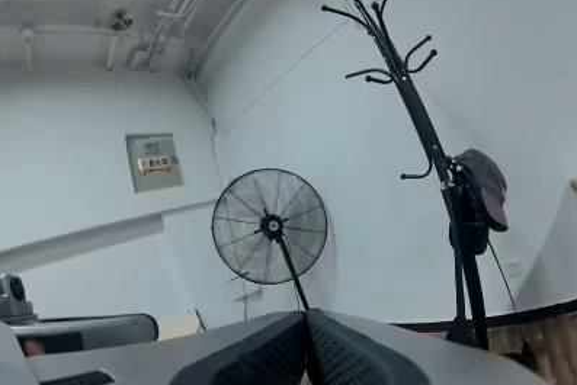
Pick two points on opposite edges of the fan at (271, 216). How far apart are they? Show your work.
Physical span ≈ 81.8 cm
Endpoints: (255, 283), (283, 170)
Span in the image = √((283 − 255)² + (283 − 170)²) = 116 px
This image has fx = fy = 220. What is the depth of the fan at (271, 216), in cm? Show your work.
Depth = focal length × physical span ÷ span in the image = 220 × 81.8 ÷ 116 = 155.1 cm
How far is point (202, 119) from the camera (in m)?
2.425
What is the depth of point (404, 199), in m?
1.308
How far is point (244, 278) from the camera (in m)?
1.454
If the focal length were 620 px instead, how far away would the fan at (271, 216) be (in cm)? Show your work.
Depth = focal length × physical span ÷ span in the image = 620 × 81.8 ÷ 116 = 437.2 cm
